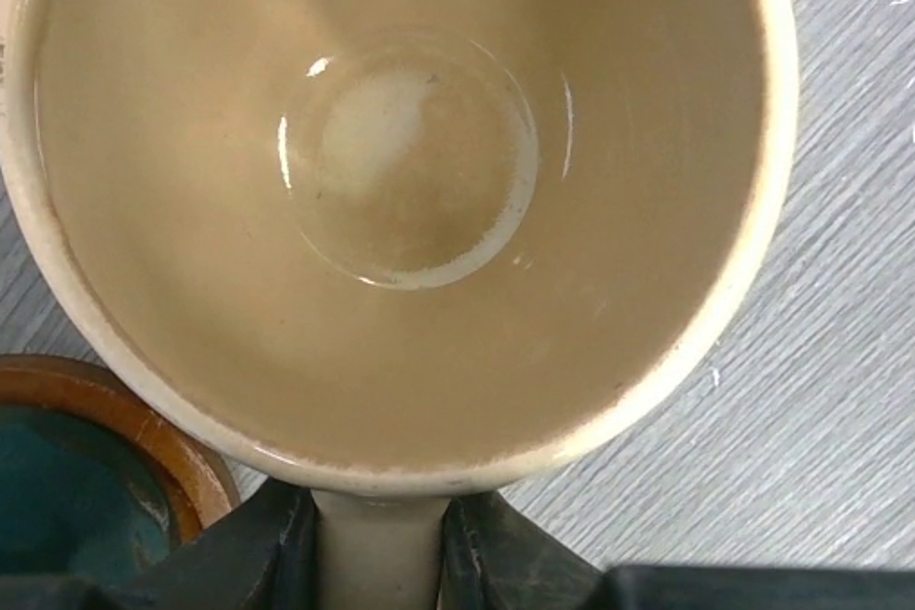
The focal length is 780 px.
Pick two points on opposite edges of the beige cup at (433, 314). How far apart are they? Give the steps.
Actual size ≈ 7.4 cm
Endpoints: (71, 314), (731, 314)
Apparent size = 731 - 71 = 660 px
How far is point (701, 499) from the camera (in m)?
0.230
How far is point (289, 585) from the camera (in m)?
0.091
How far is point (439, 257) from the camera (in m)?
0.159
